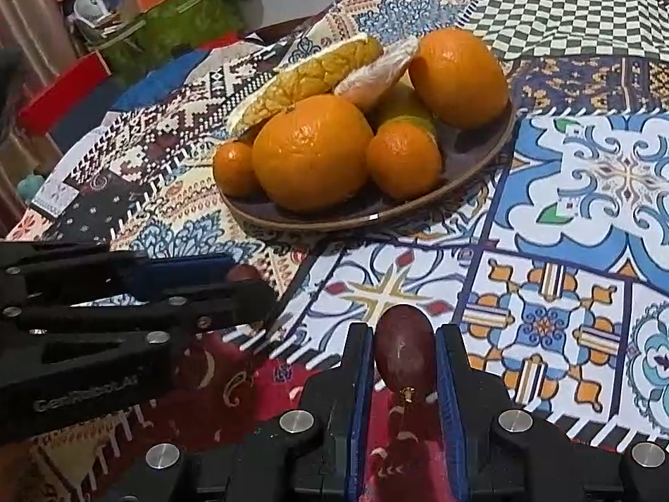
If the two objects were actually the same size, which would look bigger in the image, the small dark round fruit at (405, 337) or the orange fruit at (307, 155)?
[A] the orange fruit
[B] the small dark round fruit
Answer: B
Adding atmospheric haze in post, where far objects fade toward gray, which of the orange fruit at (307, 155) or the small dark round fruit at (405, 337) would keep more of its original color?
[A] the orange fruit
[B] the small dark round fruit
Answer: B
